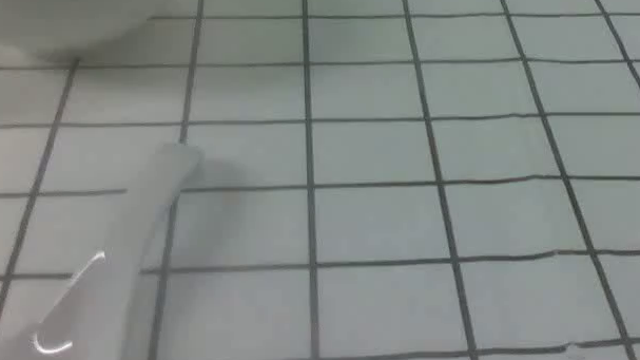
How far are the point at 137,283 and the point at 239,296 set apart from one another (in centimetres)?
3.4

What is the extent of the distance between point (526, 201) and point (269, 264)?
9.8 centimetres

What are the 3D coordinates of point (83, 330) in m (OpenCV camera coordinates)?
(-0.072, 0.046, 0.310)

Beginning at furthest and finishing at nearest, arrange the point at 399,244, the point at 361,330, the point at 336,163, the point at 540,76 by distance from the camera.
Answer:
the point at 540,76
the point at 336,163
the point at 399,244
the point at 361,330

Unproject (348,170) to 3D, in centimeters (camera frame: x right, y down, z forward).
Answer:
(1.1, -0.4, 36.7)

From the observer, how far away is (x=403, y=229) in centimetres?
34.1

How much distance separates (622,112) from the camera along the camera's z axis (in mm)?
392

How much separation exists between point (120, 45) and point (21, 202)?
0.341ft

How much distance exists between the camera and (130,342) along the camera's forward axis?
30.7cm

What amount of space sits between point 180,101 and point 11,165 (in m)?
0.069

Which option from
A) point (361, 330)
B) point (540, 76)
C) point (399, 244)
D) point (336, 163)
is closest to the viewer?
point (361, 330)

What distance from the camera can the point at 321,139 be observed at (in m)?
0.381

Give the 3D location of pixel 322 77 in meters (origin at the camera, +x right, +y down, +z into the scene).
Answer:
(0.001, -0.044, 0.416)

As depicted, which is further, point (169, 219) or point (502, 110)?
point (502, 110)

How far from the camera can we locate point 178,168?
369 mm

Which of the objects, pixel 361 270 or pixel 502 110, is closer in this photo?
pixel 361 270

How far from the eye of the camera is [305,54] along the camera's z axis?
0.429 meters

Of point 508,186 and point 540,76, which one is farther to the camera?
point 540,76

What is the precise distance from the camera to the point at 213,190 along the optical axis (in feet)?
1.181

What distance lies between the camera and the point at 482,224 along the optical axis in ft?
1.122

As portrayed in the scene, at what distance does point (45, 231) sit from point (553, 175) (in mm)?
184

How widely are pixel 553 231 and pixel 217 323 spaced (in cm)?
12.1

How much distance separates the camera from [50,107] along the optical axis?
1.317 feet
